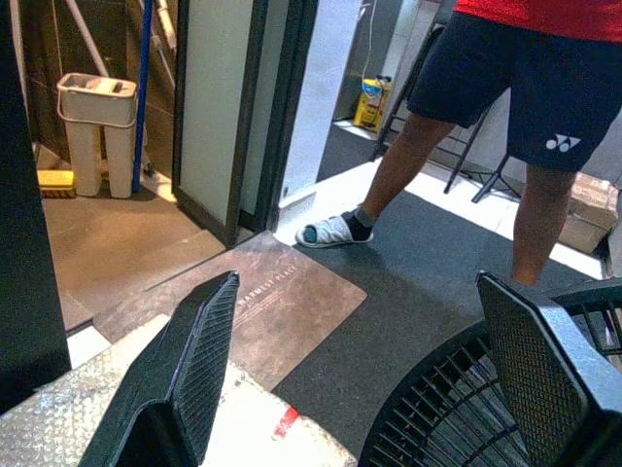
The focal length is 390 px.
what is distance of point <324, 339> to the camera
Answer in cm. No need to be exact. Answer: Somewhere near 90 cm.
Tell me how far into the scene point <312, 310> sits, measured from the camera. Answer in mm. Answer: 961 mm or so.
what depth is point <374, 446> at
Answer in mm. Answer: That's 246 mm.
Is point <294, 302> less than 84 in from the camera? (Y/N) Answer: Y.
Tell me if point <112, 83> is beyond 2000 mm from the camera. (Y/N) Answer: N.
